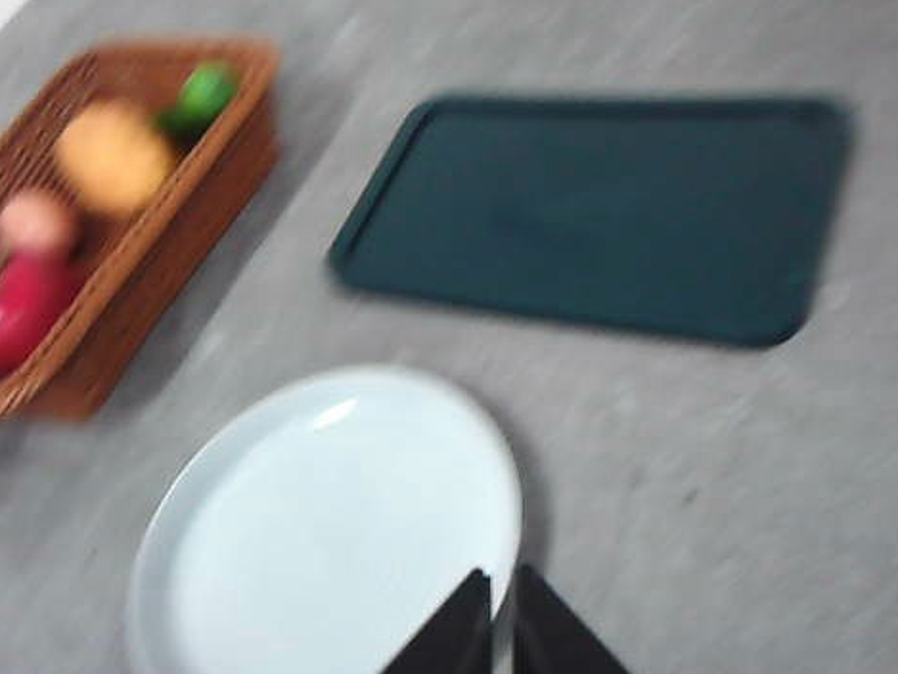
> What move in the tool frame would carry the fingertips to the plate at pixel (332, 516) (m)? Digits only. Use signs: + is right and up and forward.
[-0.078, -0.131, 0.253]
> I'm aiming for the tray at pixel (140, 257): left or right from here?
left
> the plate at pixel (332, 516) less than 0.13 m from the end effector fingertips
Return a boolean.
false
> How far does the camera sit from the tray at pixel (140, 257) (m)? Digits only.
0.477
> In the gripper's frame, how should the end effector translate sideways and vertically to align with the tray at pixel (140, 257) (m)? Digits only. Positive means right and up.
[-0.196, -0.033]
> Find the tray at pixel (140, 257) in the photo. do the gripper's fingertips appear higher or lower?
lower
